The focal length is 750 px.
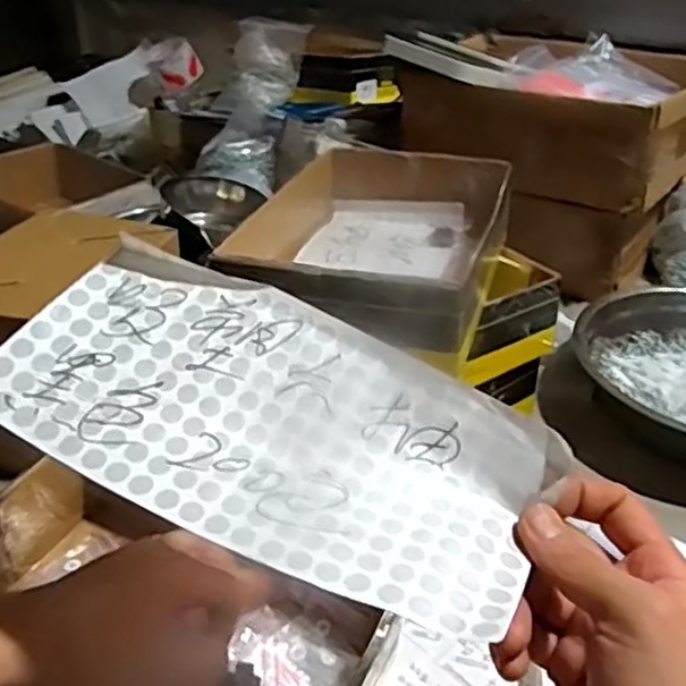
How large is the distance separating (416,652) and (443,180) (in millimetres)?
388

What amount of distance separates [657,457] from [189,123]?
82.5 centimetres

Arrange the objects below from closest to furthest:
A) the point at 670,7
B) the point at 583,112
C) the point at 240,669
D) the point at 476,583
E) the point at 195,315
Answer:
the point at 476,583 < the point at 195,315 < the point at 240,669 < the point at 583,112 < the point at 670,7

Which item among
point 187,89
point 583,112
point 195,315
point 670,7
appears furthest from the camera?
point 187,89

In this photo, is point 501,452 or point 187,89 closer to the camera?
point 501,452

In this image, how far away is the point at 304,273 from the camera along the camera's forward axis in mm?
473

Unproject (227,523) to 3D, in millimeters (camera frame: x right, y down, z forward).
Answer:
(-45, 70, 302)

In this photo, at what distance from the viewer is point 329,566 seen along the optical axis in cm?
28.7

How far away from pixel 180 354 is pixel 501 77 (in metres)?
0.611

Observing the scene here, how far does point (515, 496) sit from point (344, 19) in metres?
1.028

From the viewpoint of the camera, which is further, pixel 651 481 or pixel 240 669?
pixel 651 481

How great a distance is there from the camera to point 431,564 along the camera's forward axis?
29.3 cm

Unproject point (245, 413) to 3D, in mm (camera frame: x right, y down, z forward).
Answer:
(-44, 31, 344)

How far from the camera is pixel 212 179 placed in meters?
0.920

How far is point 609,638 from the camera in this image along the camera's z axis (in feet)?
0.890

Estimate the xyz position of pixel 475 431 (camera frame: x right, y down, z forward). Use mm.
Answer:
(60, 39, 341)

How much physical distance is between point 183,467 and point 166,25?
1254 millimetres

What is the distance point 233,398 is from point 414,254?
0.303 meters

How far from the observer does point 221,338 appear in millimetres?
360

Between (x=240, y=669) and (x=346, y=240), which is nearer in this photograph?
(x=240, y=669)

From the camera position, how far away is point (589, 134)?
75.9cm

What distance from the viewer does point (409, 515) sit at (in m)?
0.319

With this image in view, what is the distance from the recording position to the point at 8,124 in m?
1.400
